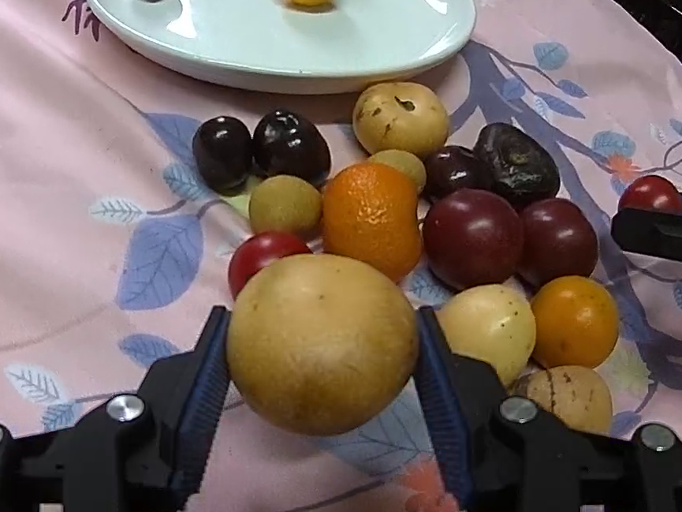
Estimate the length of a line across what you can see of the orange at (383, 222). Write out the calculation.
Real size ≈ 3.3 cm
Edges: (322, 222), (417, 222)
Size in the image = 417 - 322 = 95 px
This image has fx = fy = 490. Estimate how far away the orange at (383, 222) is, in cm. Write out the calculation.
Distance from the camera = focal length · real size / size in the image = 490 · 3.3 / 95 = 17.0 cm
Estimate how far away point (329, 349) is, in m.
0.094
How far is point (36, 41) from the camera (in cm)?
24.5
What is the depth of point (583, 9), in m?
0.394
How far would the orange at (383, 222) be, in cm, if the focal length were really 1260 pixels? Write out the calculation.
Distance from the camera = focal length · real size / size in the image = 1260 · 3.3 / 95 = 43.8 cm
